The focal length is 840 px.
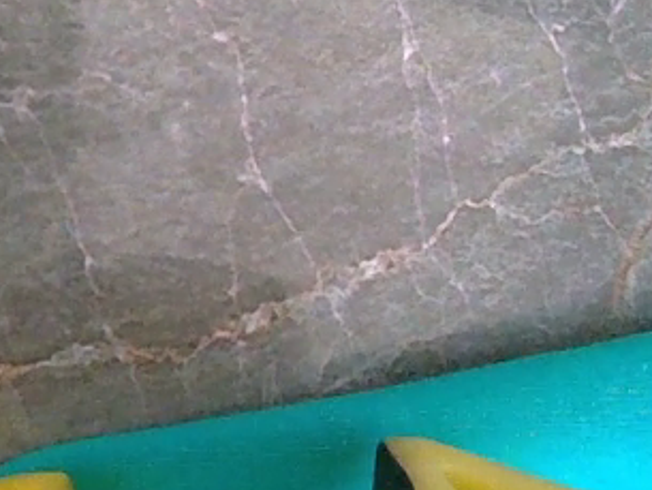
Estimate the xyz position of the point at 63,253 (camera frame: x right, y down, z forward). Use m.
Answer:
(-0.029, 0.001, 0.089)

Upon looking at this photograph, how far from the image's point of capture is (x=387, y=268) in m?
0.106

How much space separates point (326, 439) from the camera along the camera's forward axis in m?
0.099

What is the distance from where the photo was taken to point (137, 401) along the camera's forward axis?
9.5 centimetres

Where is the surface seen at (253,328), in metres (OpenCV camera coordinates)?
(-0.009, 0.010, 0.100)

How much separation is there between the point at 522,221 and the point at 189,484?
0.176ft

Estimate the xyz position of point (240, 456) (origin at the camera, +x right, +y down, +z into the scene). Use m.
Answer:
(-0.010, 0.024, 0.096)

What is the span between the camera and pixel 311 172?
0.100 metres

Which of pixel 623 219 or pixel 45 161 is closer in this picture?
pixel 45 161

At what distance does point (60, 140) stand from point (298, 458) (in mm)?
45

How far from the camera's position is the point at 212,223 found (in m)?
0.096

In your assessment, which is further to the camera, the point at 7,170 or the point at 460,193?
the point at 460,193

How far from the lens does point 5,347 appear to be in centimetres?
8.8

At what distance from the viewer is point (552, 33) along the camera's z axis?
11.1 cm

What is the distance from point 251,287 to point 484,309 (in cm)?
3.2

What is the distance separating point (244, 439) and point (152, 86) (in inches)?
1.60

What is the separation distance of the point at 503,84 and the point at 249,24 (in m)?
0.035

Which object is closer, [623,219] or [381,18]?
[381,18]

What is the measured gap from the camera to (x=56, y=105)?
3.38 inches

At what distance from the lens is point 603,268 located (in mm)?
121
